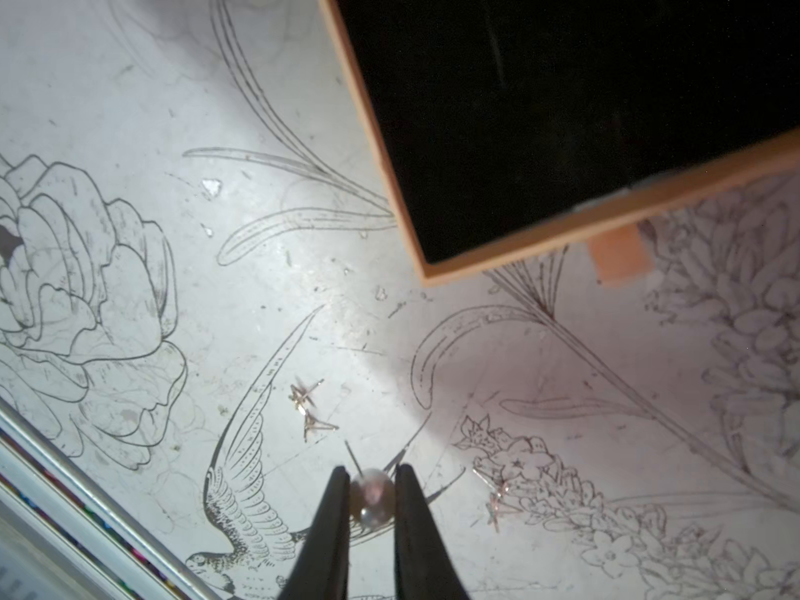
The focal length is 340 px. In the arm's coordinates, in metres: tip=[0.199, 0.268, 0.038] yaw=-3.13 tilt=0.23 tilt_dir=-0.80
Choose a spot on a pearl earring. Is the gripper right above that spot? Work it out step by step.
Pearl earring: pixel (372, 499)
Where the gripper would land: (373, 485)
Gap right in the image ≈ 0.000 m
Gap up in the image ≈ -0.002 m
Image right, in the arm's axes = (cos(yaw), sin(yaw)) = (cos(-3.13), sin(-3.13)) = (-1.000, -0.012)
Image up, in the arm's axes = (-sin(yaw), cos(yaw)) = (0.012, -1.000)
Move = gap right × image right + gap up × image up = 0.000 × (-1.000, -0.012) + (-0.002) × (0.012, -1.000) = (0.000, 0.002) m
Target = tip + move = (0.199, 0.268) + (0.000, 0.002) = (0.199, 0.270) m
Length of the move = √(0.000² + 0.002²) = 0.002 m
Lined up (within 0.02 m)? 0.002 < 0.02, so yes
